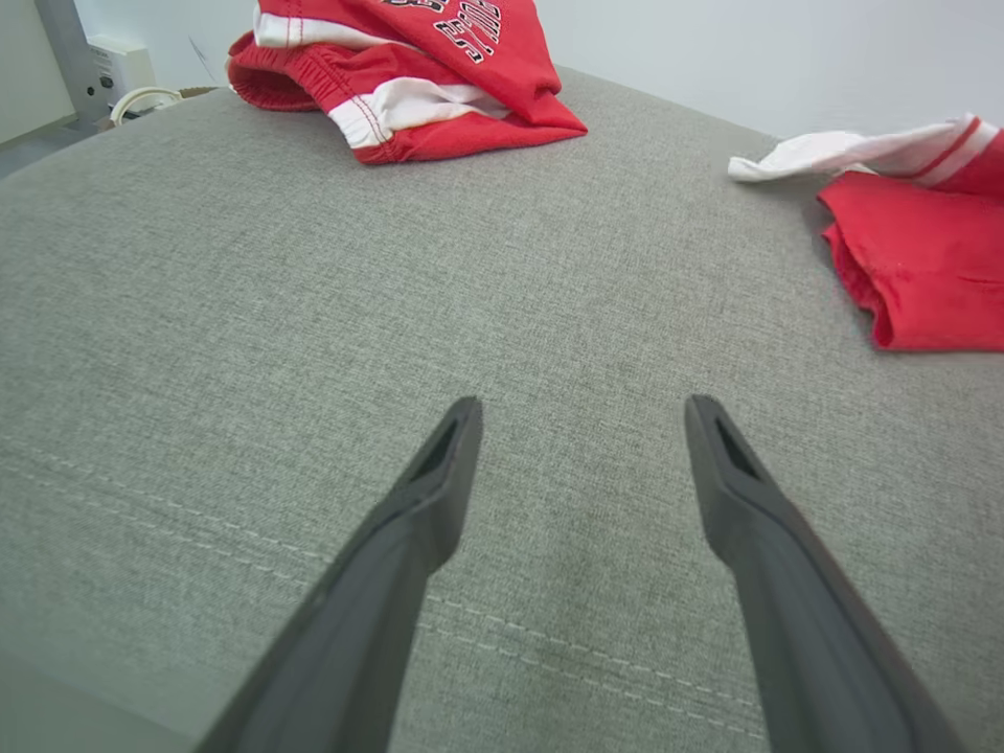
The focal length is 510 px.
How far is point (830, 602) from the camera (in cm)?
6.2
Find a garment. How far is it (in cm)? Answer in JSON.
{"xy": [426, 71], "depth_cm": 23.8}
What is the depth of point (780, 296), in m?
0.22
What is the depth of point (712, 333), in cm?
20.2
